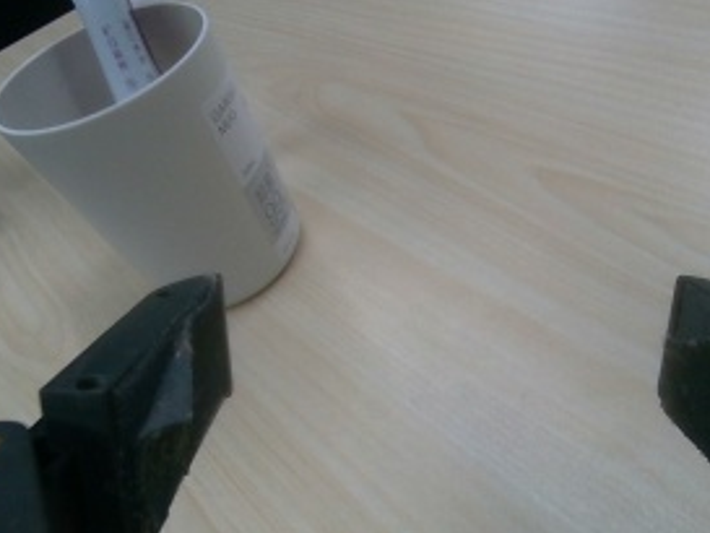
cup position in the image = [154, 170]
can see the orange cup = No.
